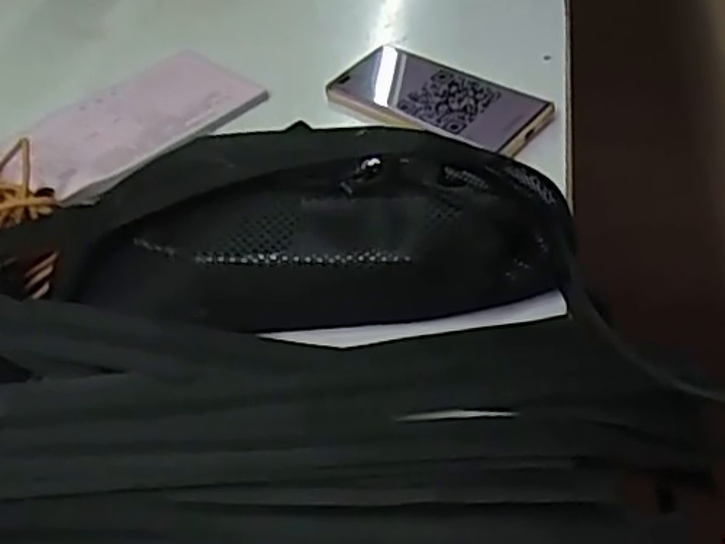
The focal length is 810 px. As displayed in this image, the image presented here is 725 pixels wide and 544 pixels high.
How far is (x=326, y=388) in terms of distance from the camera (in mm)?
421

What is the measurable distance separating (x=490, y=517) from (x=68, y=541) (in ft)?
0.596

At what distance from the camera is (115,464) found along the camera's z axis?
39.6 cm

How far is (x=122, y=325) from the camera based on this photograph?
445 mm

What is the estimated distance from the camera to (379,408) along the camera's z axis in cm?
40.7

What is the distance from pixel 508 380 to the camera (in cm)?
41.1

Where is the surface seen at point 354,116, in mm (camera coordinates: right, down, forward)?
(-5, -118, 606)

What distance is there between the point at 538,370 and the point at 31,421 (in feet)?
0.831

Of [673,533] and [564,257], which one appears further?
[564,257]

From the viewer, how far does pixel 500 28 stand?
3.581ft

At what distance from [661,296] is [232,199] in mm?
1726

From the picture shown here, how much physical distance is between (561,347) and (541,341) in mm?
11

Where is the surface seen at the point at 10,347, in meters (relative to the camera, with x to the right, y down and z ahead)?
(-0.180, 0.038, 0.444)

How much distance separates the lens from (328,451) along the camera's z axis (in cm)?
38.9

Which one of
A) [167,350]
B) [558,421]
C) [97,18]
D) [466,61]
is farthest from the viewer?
[466,61]

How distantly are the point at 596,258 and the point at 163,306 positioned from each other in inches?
64.74

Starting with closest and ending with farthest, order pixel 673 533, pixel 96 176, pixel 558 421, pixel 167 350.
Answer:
1. pixel 673 533
2. pixel 558 421
3. pixel 167 350
4. pixel 96 176

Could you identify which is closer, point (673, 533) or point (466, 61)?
point (673, 533)

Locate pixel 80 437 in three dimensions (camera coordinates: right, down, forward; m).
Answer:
(-0.134, 0.078, 0.414)

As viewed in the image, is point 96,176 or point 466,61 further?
point 466,61

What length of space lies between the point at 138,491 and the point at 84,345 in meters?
0.094

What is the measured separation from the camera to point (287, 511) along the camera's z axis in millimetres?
371

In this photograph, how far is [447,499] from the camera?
0.364 m
